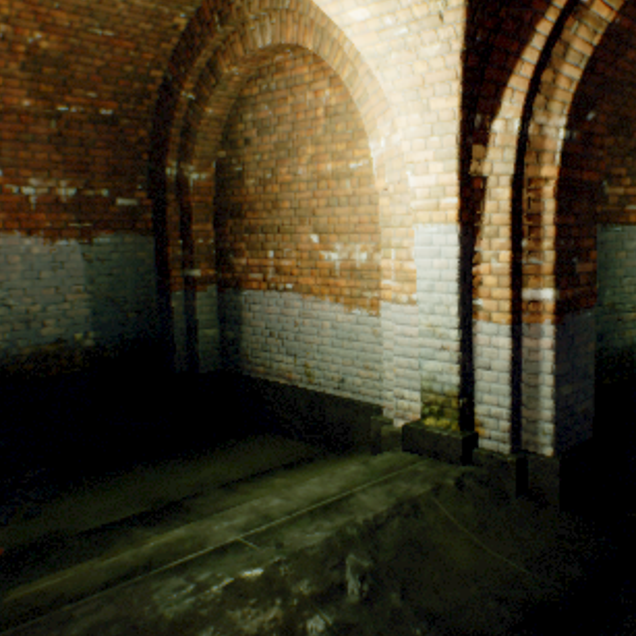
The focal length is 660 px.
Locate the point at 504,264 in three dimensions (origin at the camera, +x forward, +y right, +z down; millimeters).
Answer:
(4804, 1413, -405)

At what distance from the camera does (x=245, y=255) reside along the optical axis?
322 inches

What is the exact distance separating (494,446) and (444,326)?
102 cm

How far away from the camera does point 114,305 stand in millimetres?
8675

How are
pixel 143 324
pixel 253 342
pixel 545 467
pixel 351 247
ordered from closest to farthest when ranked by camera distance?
pixel 545 467 → pixel 351 247 → pixel 253 342 → pixel 143 324

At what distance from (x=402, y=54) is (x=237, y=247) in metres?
3.91

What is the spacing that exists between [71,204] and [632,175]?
20.4 ft

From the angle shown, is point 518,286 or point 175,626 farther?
point 518,286

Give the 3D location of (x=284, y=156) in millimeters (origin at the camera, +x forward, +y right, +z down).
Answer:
(7411, -303, -1763)

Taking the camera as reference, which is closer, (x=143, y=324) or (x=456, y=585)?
(x=456, y=585)

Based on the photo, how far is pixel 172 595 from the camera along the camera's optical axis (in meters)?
3.58

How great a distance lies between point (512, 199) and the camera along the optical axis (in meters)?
4.72

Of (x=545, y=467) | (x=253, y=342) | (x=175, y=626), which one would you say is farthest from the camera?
(x=253, y=342)

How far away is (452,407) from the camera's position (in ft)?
17.1

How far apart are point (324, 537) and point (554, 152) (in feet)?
9.96

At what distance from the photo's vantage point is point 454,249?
4.99 meters

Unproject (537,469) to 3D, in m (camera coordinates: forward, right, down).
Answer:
(4.84, 1.68, 1.16)

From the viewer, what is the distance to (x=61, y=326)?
8319 millimetres

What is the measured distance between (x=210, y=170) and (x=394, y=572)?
5820 millimetres

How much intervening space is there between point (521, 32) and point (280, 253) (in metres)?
3.88

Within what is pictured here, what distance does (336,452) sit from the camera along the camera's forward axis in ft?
21.9

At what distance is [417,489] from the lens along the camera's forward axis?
4.67m

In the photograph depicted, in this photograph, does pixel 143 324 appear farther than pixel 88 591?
Yes
